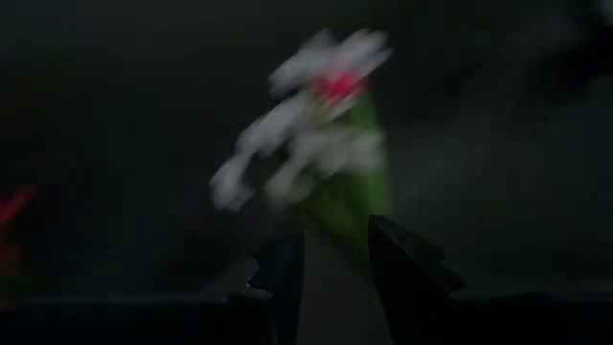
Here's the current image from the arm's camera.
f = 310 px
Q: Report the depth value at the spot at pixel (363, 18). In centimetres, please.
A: 31.8 cm
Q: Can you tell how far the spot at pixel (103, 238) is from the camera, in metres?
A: 0.215 m
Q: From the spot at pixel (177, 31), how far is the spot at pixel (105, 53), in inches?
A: 2.3 in
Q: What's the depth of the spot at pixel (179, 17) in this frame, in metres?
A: 0.261 m
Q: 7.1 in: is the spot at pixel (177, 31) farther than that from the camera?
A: yes
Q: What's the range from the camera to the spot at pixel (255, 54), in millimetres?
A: 275 mm
